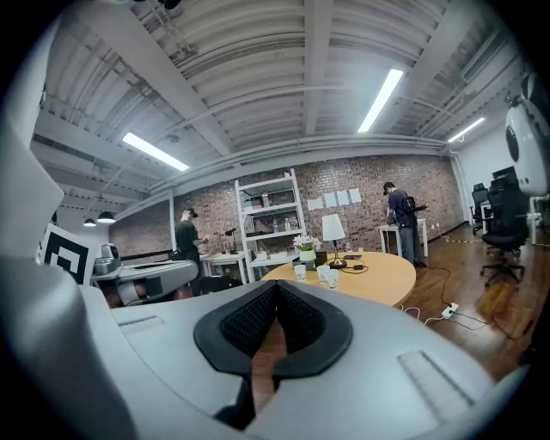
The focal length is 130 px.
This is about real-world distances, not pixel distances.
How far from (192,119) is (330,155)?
2596 mm

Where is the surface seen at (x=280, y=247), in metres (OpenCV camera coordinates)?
(0.062, 0.587, 2.504)

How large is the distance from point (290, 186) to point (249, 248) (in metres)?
1.492

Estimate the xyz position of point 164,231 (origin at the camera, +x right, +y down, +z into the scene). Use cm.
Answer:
(-299.1, 38.1, 278.1)

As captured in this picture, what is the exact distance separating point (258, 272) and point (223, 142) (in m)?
2.552

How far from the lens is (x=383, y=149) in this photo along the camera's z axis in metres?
2.375

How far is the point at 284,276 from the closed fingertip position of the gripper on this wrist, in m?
0.858

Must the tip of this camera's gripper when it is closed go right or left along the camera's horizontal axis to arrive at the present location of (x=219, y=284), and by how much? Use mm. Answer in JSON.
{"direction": "left", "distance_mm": 503}

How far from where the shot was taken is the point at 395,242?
2.197m

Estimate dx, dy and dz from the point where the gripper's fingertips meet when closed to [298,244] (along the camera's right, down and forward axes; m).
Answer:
(0.168, 0.153, 0.854)

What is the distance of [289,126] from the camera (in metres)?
2.210

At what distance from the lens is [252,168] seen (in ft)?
8.981

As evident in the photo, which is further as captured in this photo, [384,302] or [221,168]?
[221,168]

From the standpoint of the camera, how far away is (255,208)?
2.027 m

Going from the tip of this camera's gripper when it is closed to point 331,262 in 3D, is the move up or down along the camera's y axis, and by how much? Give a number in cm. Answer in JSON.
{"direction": "down", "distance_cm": 28.9}

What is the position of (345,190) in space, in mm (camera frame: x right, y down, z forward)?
(1383, -552, 2445)

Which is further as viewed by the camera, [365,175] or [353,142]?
[365,175]

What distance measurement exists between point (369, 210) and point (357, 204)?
318 mm

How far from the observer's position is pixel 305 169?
2585mm

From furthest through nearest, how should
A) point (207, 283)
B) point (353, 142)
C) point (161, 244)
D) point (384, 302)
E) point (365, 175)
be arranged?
point (161, 244) > point (365, 175) > point (353, 142) > point (207, 283) > point (384, 302)

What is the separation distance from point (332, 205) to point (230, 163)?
2.238m

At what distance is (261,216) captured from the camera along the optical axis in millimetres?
2605

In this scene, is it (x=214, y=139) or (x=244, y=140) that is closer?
(x=214, y=139)

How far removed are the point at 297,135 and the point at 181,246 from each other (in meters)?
3.065

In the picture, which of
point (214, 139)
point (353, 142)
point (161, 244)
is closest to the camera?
point (214, 139)

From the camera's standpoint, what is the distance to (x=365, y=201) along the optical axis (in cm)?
236.8

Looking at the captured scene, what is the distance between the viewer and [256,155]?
93.64 inches
